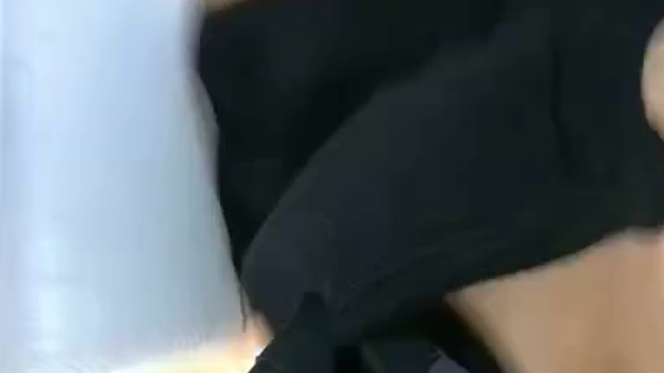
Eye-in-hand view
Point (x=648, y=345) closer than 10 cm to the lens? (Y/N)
N

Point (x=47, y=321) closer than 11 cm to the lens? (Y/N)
N

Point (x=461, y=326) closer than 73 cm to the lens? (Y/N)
Y

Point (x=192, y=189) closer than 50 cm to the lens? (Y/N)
Y

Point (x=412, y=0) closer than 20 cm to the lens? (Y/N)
N

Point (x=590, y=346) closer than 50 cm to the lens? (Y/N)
Y

